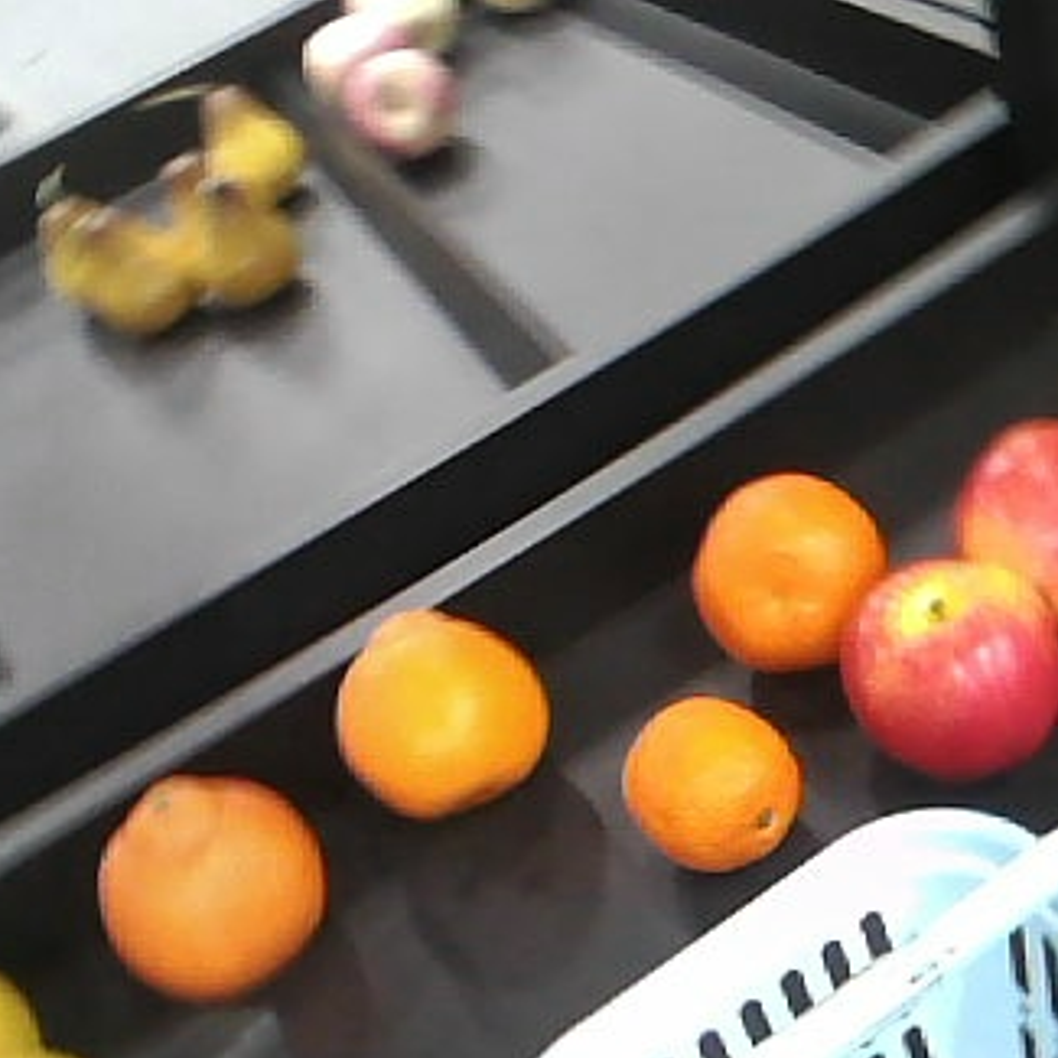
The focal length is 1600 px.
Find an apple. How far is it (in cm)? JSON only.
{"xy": [952, 649], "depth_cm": 65.2}
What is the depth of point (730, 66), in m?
1.24
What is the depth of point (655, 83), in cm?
124.7
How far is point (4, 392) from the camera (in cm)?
117.1
